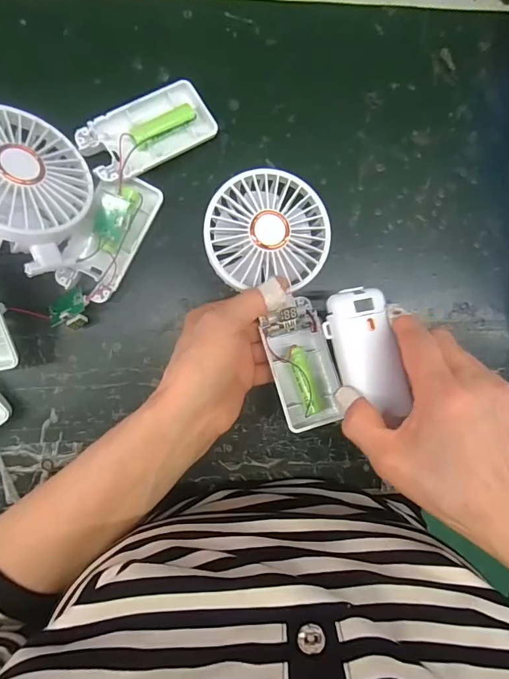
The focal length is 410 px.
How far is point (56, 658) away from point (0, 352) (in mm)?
180

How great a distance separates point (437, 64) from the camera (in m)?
0.333

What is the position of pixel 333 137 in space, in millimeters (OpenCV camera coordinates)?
(63, -160, 325)

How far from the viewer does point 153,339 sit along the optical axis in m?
0.323

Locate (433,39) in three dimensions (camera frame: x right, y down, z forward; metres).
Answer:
(0.146, -0.244, 0.331)

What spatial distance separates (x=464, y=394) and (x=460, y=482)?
44 mm

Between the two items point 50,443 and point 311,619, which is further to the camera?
point 50,443

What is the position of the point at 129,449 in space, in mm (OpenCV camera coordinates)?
(-74, 65, 247)

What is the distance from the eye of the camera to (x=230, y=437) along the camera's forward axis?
1.086 feet

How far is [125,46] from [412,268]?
10.91 inches

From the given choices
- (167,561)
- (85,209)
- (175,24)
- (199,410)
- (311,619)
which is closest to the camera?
(311,619)

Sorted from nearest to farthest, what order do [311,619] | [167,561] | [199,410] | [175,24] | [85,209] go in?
[311,619] < [167,561] < [199,410] < [85,209] < [175,24]

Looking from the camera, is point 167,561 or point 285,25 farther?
point 285,25

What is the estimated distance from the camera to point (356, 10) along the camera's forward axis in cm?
32.2

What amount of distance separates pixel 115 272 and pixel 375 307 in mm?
184

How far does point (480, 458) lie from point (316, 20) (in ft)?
1.099

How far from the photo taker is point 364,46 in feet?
1.056

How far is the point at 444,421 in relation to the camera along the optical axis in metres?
0.207

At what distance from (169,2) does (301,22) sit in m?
0.100

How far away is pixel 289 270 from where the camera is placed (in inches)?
11.17

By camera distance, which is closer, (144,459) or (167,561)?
(167,561)

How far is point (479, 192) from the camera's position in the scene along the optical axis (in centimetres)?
34.4

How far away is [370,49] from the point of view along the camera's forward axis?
1.057 ft
